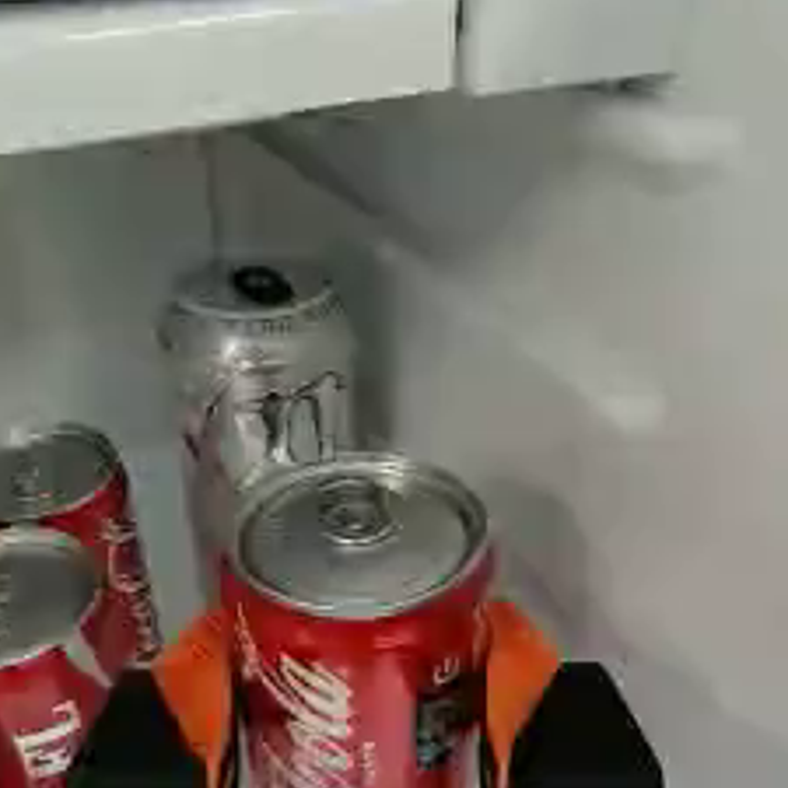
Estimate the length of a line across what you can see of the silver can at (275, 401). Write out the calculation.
Actual span ≈ 5.8 cm
Opposite edges: (180, 419), (356, 387)
Span in pixels = √((356 - 180)² + (419 - 387)²) = 179 px
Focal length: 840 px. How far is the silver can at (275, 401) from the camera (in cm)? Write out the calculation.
Depth = focal length · actual span / span in pixels = 840 · 5.8 / 179 = 27.2 cm
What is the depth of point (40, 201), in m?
0.37
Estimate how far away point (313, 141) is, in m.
0.30
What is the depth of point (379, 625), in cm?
13.6
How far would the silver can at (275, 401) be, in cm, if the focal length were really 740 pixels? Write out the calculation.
Depth = focal length · actual span / span in pixels = 740 · 5.8 / 179 = 24.0 cm
